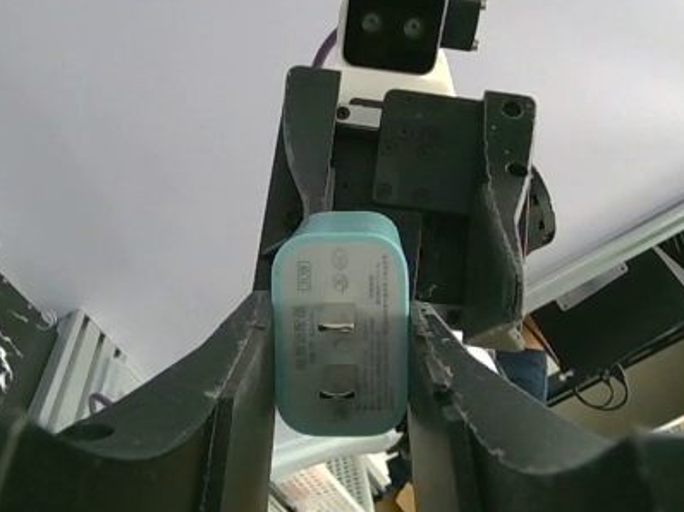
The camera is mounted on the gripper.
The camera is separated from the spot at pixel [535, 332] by 39.7 in.
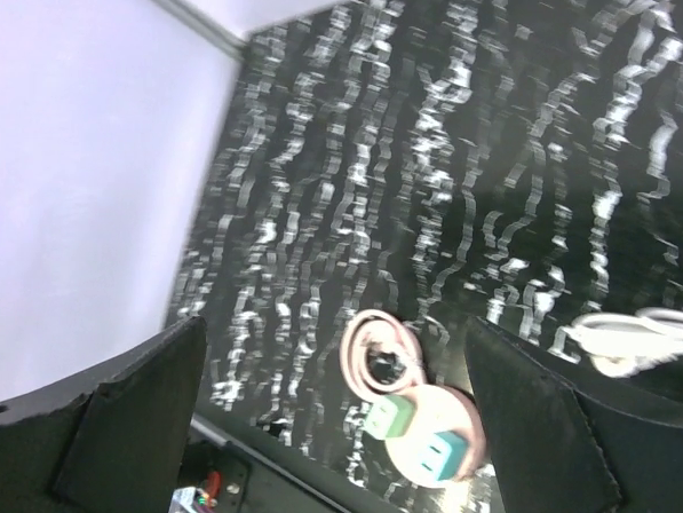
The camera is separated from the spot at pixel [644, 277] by 15.7 in.
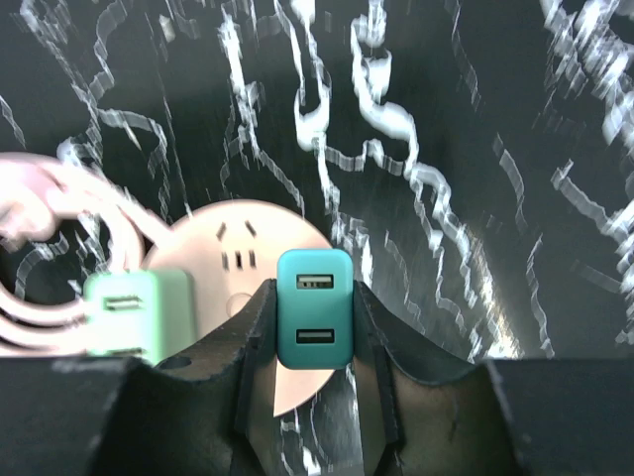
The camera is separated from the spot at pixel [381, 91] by 8.5 in.
